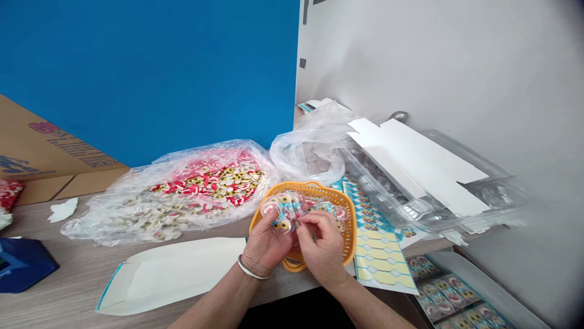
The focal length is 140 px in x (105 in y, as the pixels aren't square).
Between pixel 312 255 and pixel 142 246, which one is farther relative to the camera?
pixel 142 246

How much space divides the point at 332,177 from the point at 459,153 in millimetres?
370

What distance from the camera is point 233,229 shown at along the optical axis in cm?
40.9

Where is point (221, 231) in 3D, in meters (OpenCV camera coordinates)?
(-0.189, 0.254, 0.406)

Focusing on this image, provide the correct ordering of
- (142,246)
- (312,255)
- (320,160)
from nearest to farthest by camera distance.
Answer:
(312,255)
(142,246)
(320,160)

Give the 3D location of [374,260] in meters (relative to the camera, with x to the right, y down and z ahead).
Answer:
(0.211, 0.312, 0.344)

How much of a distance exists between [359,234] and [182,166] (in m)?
0.631

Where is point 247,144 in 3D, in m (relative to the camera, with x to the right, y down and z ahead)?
(-0.137, -0.089, 0.480)

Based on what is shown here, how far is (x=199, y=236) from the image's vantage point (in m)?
0.401

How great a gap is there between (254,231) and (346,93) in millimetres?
1112

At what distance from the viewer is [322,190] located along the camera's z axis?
42.4cm

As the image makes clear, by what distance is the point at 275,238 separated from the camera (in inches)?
10.89

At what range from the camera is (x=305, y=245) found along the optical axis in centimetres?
23.4

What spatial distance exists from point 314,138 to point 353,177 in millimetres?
241

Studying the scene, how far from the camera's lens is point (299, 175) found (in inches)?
18.48

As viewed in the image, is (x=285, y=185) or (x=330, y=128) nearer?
(x=285, y=185)

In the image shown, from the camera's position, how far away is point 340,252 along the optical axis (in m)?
0.219

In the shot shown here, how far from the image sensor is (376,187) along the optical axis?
1.387ft

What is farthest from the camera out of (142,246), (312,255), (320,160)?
(320,160)

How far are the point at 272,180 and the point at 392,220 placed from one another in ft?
1.224

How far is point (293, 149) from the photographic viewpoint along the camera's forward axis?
513 millimetres

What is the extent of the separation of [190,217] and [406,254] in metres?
0.589
